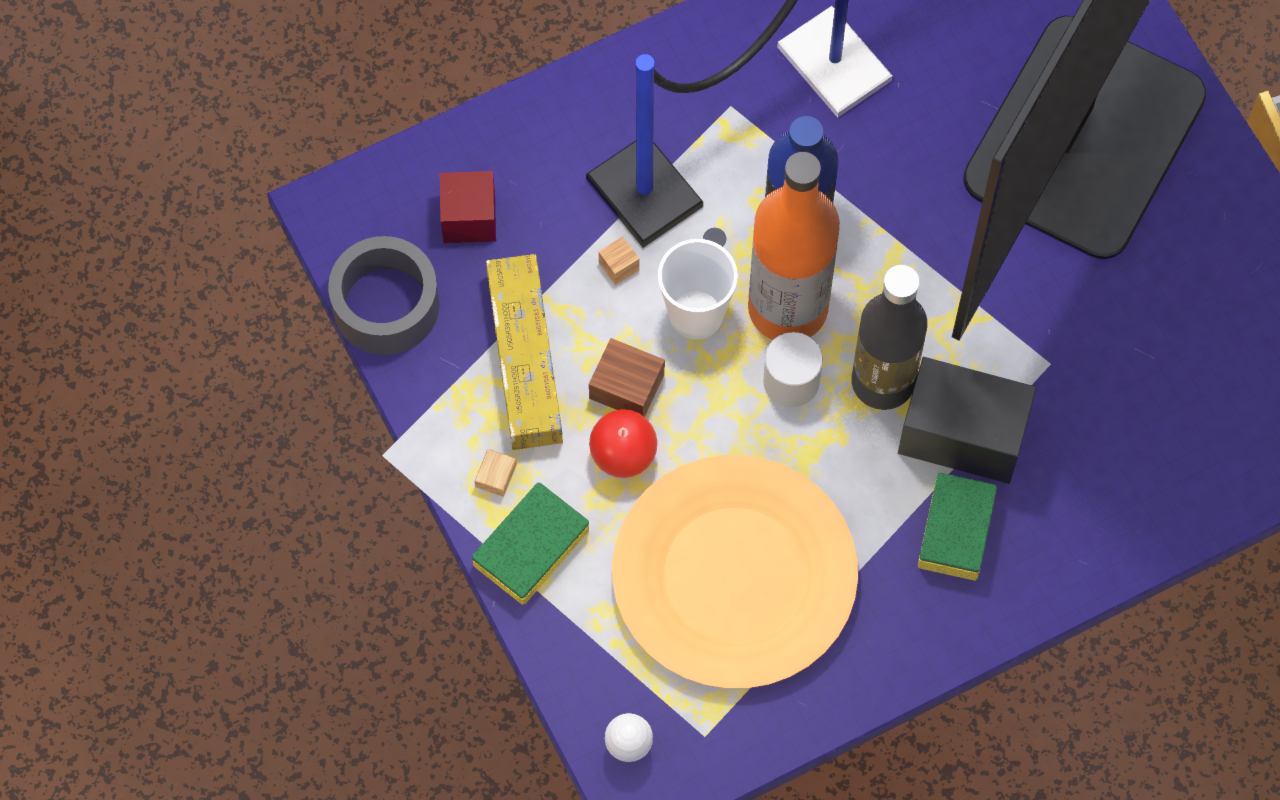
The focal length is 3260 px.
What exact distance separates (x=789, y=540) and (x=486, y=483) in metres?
0.282

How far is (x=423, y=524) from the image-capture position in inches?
150.61

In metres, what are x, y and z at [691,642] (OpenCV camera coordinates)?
(0.046, 0.219, 2.943)

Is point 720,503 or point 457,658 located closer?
point 720,503

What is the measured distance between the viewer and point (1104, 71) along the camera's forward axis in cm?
296.8

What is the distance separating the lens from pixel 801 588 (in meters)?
2.966

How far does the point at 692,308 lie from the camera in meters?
2.972

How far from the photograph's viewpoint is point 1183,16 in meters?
4.070

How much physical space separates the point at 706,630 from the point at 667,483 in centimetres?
14.2

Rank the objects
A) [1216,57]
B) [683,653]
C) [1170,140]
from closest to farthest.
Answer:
1. [683,653]
2. [1170,140]
3. [1216,57]

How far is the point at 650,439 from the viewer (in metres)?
2.973

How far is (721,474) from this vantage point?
299.7 centimetres

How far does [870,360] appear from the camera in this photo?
9.646ft

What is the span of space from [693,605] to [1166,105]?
2.229 feet

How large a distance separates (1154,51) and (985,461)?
18.86 inches

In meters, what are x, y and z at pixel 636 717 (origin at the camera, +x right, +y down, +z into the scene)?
(-0.003, 0.281, 2.890)

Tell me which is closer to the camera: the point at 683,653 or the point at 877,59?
the point at 683,653
